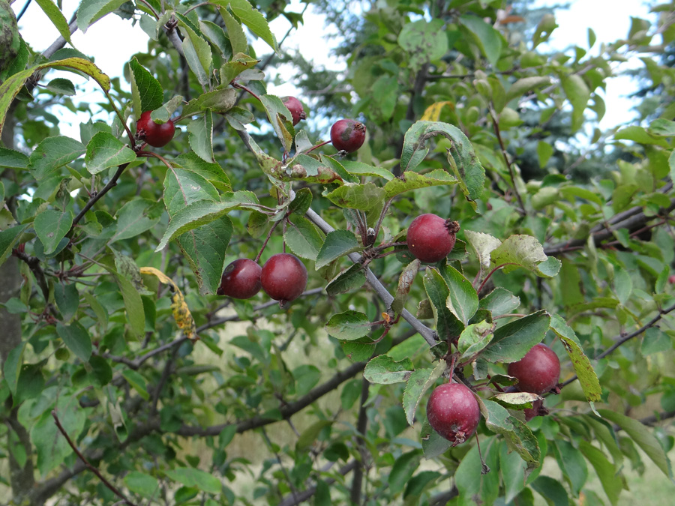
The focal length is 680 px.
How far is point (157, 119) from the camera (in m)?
0.407
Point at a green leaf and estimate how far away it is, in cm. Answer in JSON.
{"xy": [204, 214], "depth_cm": 34.7}
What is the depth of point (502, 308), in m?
0.401
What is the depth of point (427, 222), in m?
0.381
